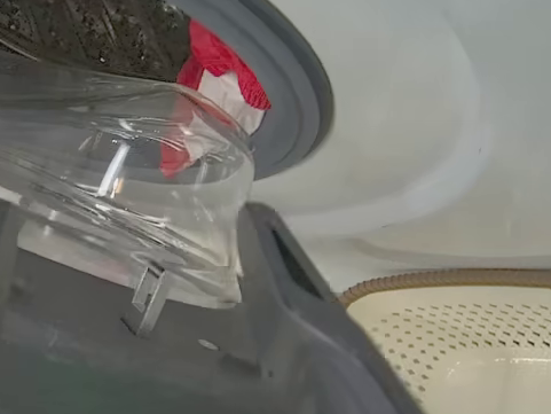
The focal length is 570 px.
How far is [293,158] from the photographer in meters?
0.390

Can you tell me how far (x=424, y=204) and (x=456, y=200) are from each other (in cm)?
2.6

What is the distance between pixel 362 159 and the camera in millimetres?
379

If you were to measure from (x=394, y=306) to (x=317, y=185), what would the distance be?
17.2 cm

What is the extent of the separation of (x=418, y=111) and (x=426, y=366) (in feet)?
1.169

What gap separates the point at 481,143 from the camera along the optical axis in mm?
293

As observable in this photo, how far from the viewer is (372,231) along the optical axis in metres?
0.448

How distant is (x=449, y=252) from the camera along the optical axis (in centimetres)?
46.2

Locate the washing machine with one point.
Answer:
[408, 4]

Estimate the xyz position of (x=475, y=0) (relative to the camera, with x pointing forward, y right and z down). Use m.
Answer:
(0.192, 0.062, -0.066)

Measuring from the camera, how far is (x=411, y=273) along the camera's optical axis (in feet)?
1.671

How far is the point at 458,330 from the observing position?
0.576m

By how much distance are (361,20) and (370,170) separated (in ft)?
0.531

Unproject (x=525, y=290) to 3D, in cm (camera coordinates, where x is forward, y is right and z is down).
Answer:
(45.4, 16.4, 5.4)

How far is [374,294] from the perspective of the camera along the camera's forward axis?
54.2 centimetres
